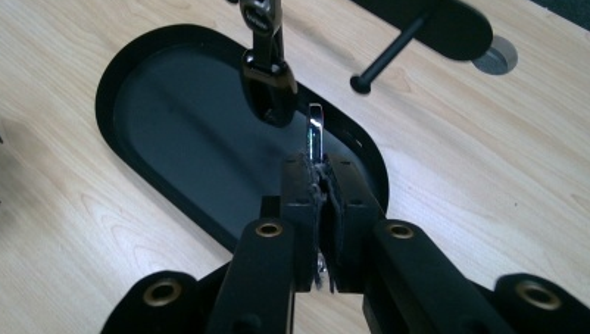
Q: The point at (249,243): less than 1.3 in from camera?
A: No
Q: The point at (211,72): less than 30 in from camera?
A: Yes
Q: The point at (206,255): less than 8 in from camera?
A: No
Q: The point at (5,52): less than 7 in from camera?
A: No
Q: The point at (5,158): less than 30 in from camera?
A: Yes
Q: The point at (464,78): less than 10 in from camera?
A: No
